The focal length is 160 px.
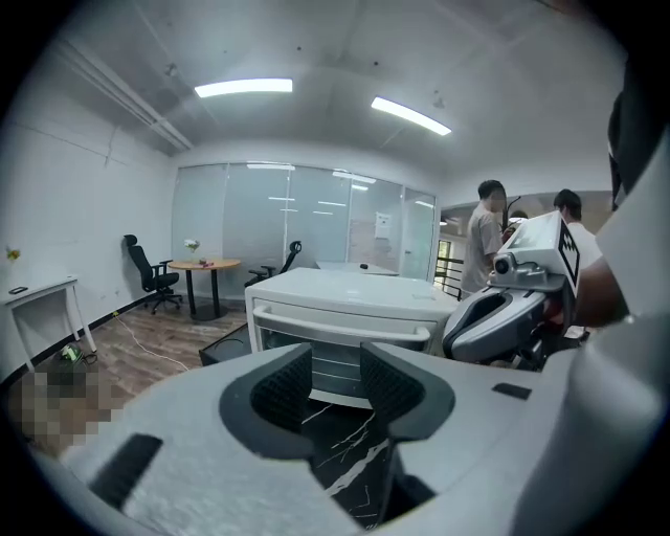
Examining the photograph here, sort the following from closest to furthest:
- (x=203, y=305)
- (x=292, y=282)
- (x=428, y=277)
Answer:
(x=292, y=282)
(x=203, y=305)
(x=428, y=277)

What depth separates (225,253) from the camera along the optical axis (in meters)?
2.36

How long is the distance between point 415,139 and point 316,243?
310.5 centimetres

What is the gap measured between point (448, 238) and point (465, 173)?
9.378 feet

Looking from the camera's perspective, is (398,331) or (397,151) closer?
(398,331)

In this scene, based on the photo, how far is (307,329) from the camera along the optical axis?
0.733 feet

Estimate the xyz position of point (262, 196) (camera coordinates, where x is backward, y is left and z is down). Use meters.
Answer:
(-2.356, 1.185, -1.167)

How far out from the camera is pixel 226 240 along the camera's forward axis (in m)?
2.33

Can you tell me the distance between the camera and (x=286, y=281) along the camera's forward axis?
13.26 inches

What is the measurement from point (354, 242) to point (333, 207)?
717mm

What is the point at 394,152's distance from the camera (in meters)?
2.69

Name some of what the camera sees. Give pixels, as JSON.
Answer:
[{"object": "handle", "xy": [341, 330]}]

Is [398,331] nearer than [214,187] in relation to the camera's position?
Yes

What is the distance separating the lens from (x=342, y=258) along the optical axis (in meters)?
2.82

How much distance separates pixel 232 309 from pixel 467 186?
4.78m

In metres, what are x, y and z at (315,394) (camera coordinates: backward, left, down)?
(-0.301, 0.042, 0.292)

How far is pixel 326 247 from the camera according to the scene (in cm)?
272.5

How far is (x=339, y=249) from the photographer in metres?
2.78
